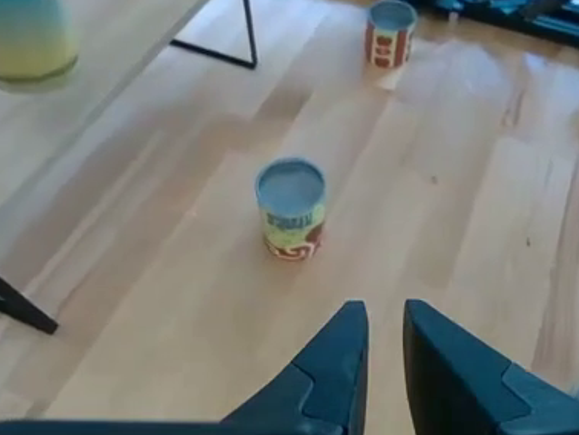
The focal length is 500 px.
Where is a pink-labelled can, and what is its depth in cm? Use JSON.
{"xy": [392, 17], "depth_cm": 63.2}
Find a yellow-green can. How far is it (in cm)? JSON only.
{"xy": [290, 186], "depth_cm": 45.5}
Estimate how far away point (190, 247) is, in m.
0.508
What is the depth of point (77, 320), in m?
0.463
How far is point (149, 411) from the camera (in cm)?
42.2
